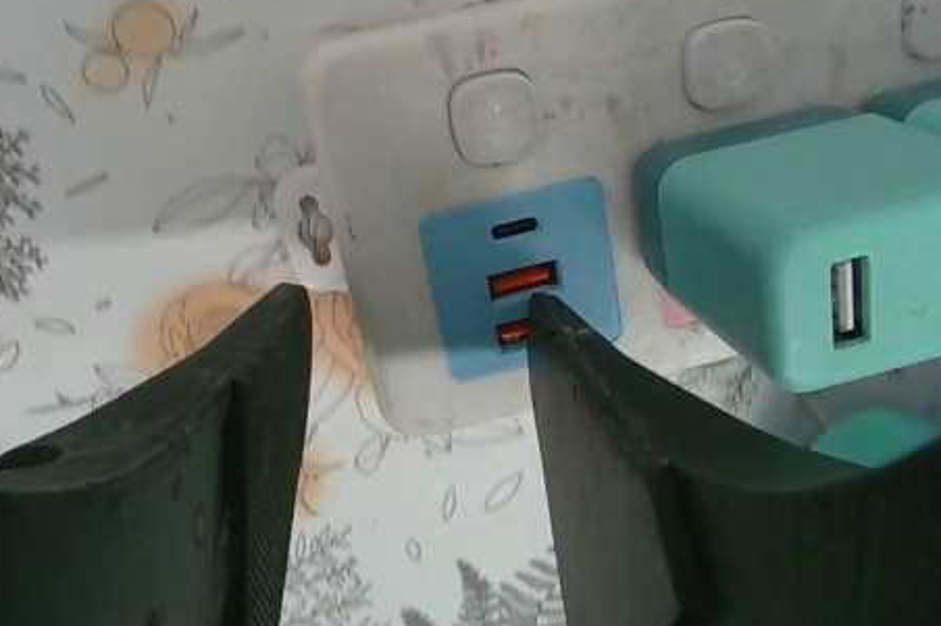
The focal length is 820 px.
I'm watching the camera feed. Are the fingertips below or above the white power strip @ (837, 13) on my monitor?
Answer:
The fingertips appear below the white power strip @ (837, 13) in the frame.
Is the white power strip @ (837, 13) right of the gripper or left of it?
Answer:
Pretty sure it's right.
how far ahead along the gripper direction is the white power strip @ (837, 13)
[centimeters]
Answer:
Close to 3.4 cm.
